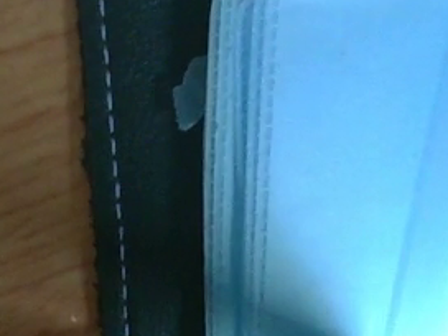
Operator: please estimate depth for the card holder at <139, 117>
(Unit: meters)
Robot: 0.086 m
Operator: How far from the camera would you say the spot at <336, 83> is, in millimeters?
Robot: 85 mm
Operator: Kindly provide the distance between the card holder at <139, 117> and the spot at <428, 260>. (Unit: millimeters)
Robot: 49 mm
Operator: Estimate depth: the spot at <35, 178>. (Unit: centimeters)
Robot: 8.7 cm
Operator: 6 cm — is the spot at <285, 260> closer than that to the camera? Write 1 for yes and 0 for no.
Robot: 0
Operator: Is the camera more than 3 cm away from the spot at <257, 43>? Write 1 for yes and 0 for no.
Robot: 1
